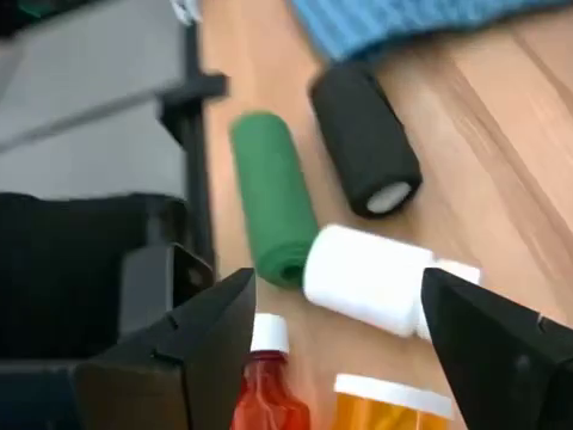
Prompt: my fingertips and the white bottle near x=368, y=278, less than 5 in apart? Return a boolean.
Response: true

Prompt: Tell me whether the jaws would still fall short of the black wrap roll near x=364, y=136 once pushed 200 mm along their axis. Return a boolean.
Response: false

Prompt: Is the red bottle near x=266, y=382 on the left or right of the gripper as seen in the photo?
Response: left

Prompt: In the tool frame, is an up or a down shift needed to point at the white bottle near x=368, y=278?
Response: down

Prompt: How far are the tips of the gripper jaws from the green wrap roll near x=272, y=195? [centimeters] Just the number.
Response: 9.4

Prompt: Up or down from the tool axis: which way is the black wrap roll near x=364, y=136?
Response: up

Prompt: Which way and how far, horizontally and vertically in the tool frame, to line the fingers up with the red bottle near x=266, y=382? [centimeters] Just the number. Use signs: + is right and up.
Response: -2.5, -6.5

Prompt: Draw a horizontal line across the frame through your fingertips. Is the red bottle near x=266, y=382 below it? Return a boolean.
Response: true

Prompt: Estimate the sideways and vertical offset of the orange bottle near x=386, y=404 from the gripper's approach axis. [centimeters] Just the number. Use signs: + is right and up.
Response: 1.9, -5.2

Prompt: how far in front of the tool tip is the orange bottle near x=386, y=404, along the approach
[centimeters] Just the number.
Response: 0.7

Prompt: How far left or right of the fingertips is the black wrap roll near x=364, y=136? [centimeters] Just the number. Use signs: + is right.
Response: 2.2

